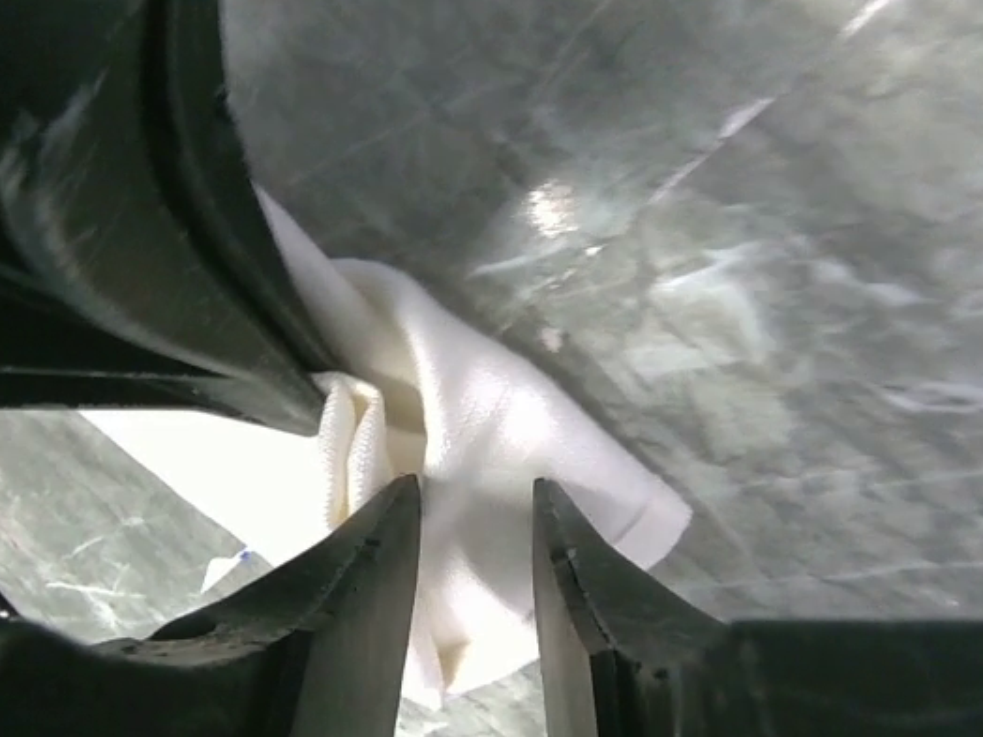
1. Work out how far the gripper fingertips are from the napkin @ <484, 432>.
That's about 1.5 centimetres.
